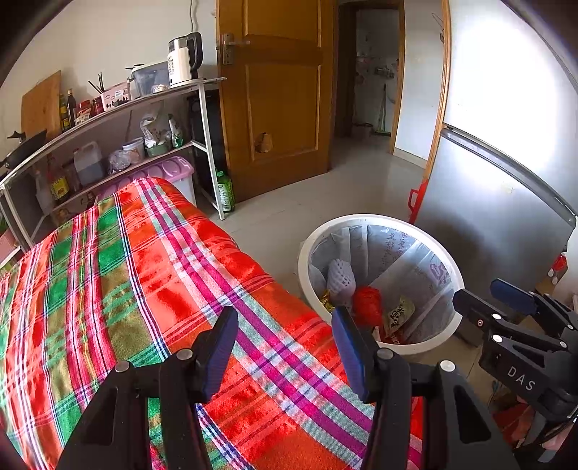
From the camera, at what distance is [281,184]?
1.404 m

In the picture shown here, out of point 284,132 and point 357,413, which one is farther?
point 284,132

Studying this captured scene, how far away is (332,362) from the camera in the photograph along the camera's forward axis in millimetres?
144

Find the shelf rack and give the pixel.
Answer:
(116, 119)

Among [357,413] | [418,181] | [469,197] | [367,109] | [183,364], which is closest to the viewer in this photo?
[183,364]

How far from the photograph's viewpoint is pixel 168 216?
278 millimetres

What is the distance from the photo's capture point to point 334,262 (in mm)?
369

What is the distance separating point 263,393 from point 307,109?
1.447 metres

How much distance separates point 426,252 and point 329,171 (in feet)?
4.852

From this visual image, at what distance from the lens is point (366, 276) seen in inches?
16.66

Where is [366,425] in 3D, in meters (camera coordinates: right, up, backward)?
(0.052, -0.113, -0.107)

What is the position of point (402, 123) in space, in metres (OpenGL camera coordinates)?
(1.250, 1.397, -1.850)

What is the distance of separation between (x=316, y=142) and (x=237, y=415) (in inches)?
60.61

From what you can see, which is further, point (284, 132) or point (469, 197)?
point (284, 132)

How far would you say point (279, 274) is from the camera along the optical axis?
2.978 ft

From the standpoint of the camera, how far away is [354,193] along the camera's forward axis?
1406mm

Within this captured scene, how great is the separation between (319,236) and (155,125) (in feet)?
3.523

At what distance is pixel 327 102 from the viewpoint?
1215mm
